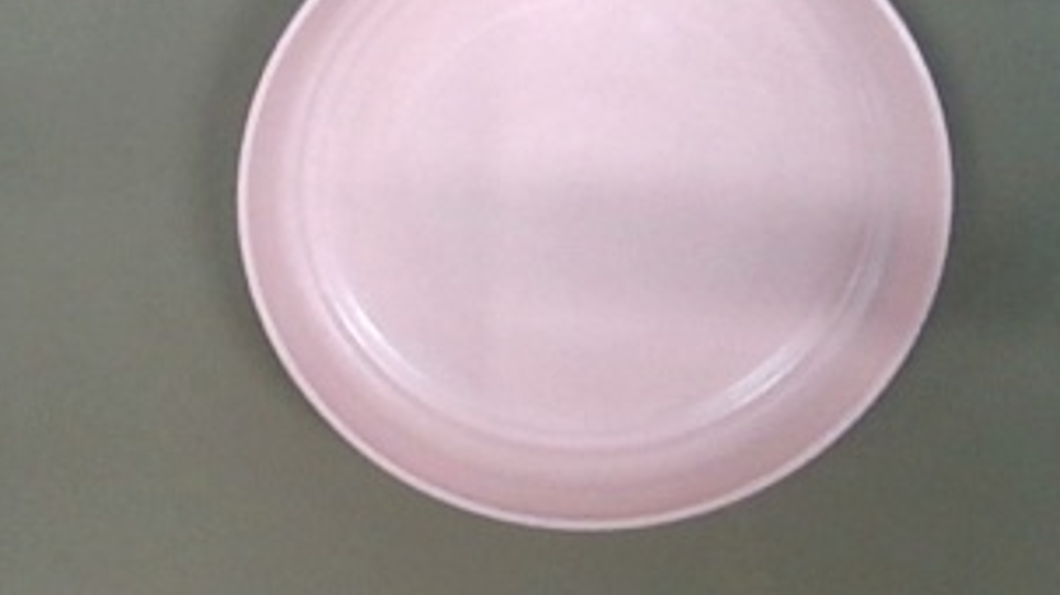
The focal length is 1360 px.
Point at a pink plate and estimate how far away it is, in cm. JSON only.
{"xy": [592, 190], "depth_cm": 40.2}
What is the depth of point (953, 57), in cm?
38.4
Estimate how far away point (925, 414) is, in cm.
42.2
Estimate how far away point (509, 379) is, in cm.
42.2
